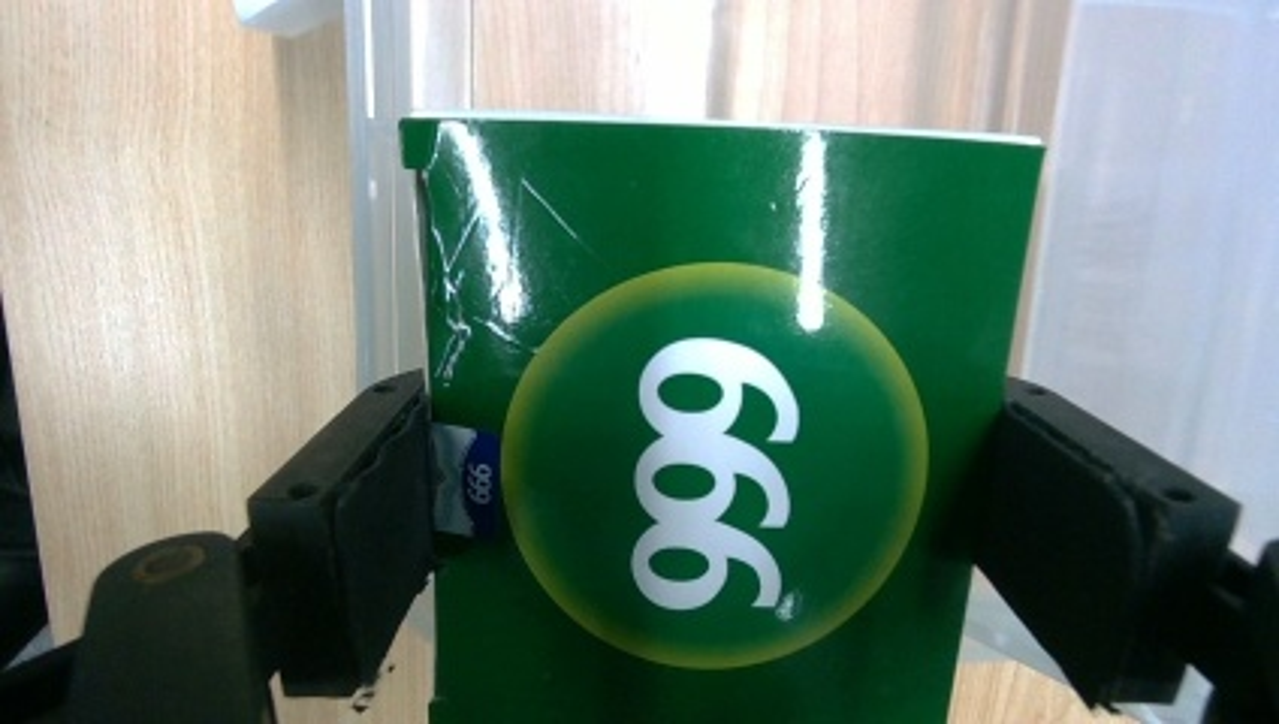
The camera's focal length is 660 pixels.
What would you say the width of the green label seen at column 716, row 438 is? Reply in plain English.
=> Approximately 5.3 centimetres.
How far off is the green label seen at column 716, row 438 from whoever took this picture? Reply in plain English.
=> 8.1 centimetres from the camera.
